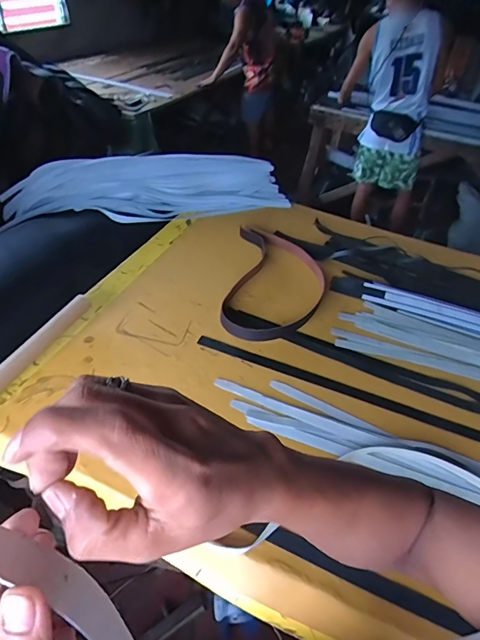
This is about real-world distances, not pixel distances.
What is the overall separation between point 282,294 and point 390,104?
180.2 cm

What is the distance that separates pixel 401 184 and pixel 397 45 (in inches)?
28.02

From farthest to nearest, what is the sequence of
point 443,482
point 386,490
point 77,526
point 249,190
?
point 249,190
point 443,482
point 386,490
point 77,526

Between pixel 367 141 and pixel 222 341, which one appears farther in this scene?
pixel 367 141

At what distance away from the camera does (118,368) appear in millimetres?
877

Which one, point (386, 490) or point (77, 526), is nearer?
point (77, 526)

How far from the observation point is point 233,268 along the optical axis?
3.744ft

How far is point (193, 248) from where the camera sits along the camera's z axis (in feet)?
3.966

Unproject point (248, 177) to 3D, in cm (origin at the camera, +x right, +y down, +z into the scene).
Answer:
(3.1, -52.7, 151.3)

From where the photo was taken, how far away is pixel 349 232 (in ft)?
4.409

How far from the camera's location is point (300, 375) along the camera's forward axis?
2.955 feet

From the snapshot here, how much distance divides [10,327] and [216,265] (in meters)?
0.534

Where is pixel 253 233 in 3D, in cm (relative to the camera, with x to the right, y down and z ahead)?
(4.0, -26.5, 124.3)

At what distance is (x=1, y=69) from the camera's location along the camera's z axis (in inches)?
54.18

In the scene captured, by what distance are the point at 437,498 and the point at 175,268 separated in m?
0.902

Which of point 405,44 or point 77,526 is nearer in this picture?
point 77,526

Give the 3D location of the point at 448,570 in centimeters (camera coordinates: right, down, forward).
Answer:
(15.3, 18.3, 29.9)

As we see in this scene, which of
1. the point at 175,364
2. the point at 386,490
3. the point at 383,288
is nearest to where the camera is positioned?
the point at 386,490

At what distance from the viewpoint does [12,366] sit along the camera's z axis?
2.731 ft

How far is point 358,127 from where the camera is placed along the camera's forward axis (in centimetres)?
242.3

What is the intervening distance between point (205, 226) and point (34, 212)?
0.529 meters

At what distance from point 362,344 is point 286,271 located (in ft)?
1.047

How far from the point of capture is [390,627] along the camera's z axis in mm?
582
